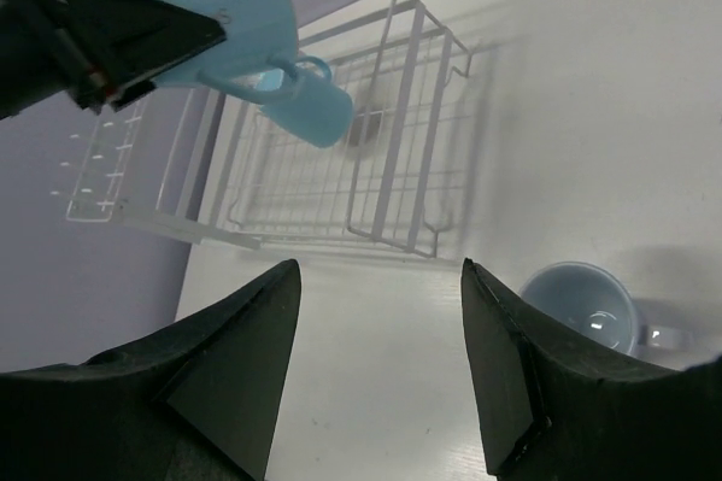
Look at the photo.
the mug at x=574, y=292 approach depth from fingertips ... 10.3 centimeters
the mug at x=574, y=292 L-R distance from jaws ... 14.0 centimeters right
